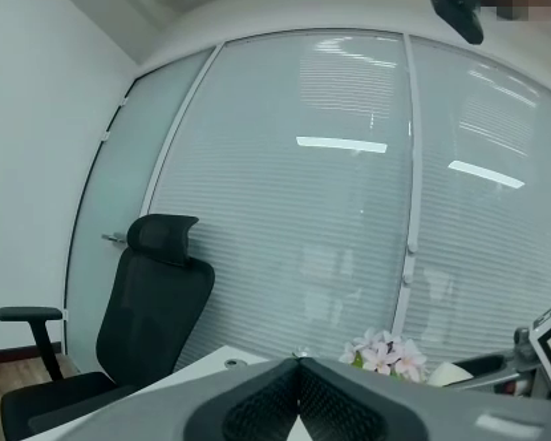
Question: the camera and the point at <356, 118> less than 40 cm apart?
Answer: no

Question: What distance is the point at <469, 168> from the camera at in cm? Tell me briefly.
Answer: The estimated depth of the point at <469, 168> from the camera is 55 cm.

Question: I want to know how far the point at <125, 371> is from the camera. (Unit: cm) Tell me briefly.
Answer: In camera coordinates, the point at <125, 371> has a depth of 49 cm.

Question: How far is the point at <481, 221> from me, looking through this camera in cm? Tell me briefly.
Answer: The depth of the point at <481, 221> is 49 cm.

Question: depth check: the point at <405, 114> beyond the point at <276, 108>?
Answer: no

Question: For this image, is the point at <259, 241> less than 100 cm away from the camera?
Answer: yes

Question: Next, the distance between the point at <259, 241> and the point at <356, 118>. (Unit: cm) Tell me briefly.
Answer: The estimated distance from the point at <356, 118> to the point at <259, 241> is 60 cm.

